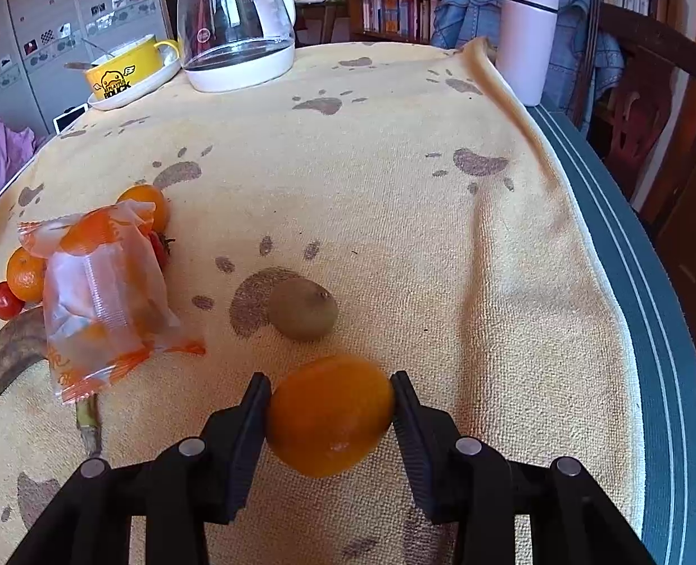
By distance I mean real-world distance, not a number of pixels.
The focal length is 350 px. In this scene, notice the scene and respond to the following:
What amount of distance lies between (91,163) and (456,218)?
354 millimetres

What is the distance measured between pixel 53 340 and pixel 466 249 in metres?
0.203

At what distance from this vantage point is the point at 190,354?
14.5cm

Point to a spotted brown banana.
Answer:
(4,358)

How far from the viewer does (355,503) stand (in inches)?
4.16

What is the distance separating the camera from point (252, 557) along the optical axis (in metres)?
0.091

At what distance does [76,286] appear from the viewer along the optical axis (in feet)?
0.337

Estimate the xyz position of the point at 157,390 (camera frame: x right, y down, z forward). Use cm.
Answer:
(-8.5, 4.9, 13.3)

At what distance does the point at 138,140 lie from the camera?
28.8cm

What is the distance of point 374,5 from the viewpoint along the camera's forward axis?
138.6 centimetres

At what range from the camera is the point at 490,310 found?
14.7 cm

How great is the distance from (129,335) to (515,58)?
0.429m

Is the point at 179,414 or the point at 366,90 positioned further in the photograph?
the point at 366,90

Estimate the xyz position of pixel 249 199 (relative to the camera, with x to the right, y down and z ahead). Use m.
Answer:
(-0.063, -0.054, 0.214)

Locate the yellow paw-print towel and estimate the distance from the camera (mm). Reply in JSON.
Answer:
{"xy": [389, 192], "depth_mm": 212}

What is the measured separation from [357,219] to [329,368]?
11.1 cm

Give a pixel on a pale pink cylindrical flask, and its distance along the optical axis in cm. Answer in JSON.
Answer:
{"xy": [527, 43], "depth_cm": 27.3}

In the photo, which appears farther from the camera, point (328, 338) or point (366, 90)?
point (366, 90)

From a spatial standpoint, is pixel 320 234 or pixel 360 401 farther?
pixel 320 234

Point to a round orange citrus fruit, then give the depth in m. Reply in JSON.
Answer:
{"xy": [330, 415], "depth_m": 0.097}

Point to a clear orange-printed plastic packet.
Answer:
(105, 296)

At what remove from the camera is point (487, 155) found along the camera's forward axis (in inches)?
9.45

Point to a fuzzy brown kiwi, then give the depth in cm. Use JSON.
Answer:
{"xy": [303, 310], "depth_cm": 13.6}
